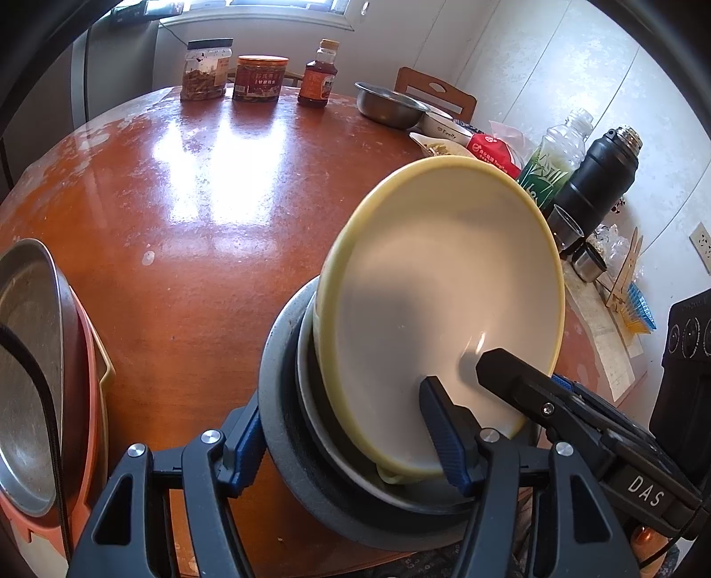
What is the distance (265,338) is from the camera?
152 mm

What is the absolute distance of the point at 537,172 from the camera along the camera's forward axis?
0.282 meters

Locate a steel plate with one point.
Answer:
(31, 430)

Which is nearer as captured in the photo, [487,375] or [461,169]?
[461,169]

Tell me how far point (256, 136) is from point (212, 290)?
25.5 centimetres

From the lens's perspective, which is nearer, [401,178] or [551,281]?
[401,178]

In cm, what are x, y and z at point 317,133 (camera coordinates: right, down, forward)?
(-5.2, -26.2, 34.0)

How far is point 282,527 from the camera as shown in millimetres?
98

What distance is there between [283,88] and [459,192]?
26.35 inches

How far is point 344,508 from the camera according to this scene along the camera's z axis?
75 mm

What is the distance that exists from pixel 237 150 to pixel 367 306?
0.282m

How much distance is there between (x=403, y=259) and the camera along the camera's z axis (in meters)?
0.105

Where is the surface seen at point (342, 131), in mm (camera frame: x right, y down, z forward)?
(-16, -288, 370)

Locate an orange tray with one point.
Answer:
(95, 400)

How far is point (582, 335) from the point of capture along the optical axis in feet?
0.891

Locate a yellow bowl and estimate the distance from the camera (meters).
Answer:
(444, 276), 0.115 meters

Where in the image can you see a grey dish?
[276,378]

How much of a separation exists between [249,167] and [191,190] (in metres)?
0.070

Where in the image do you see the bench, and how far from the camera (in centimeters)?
[177,200], 19.1 centimeters

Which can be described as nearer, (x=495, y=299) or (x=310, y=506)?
(x=310, y=506)

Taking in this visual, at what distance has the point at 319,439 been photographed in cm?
8.1

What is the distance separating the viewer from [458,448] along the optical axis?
0.071 metres
